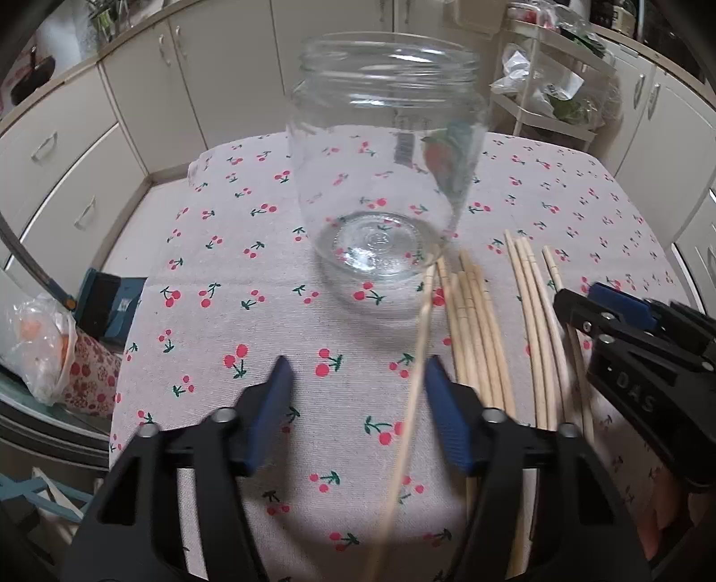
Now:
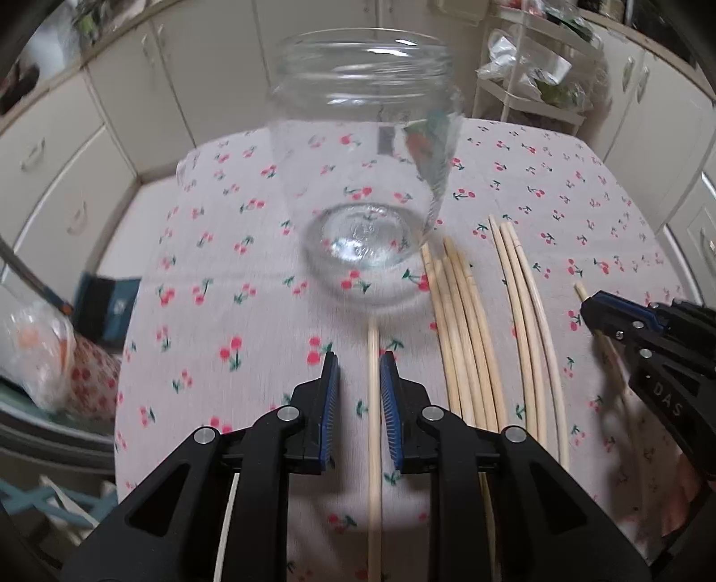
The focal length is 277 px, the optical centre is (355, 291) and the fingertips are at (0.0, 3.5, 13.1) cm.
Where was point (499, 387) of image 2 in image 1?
[512, 406]
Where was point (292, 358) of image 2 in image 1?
[300, 370]
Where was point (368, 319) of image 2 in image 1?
[381, 333]
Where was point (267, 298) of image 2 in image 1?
[276, 306]
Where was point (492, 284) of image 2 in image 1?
[507, 300]
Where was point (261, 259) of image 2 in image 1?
[271, 265]
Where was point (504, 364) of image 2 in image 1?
[517, 383]
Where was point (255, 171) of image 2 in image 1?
[268, 175]
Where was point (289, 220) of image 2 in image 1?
[302, 227]
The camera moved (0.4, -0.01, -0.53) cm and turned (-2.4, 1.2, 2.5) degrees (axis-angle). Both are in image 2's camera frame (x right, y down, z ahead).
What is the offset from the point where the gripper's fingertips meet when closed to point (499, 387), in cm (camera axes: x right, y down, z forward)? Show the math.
Match in image 1: (512, 406)
Lens distortion: too large to triangulate
Depth by eye ~ 12.5 cm
Right of the camera ~ 7.6 cm
Down from the camera ~ 5.0 cm
From the fingertips = (right, down, depth) - fingertips = (7.6, 5.0, 12.5) - (0.0, 3.5, 13.1) = (7.6, 1.5, -0.6) cm
Between the fingers? no
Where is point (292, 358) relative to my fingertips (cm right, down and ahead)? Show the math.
Match in image 1: (300, 370)
Lens distortion: small
With the camera's turn undone = (300, 370) rotated by (2.4, -1.2, -2.5) degrees = (298, 360)
Parallax in x = 298 - 292 = 6 px, too small to triangulate
Depth by eye ~ 13.8 cm
Right of the camera ~ -3.3 cm
Down from the camera ~ 3.5 cm
From the fingertips = (right, down, depth) - fingertips = (-3.3, 3.5, 13.8) - (0.0, 3.5, 13.1) = (-3.3, 0.0, 0.7) cm
Between the fingers? maybe
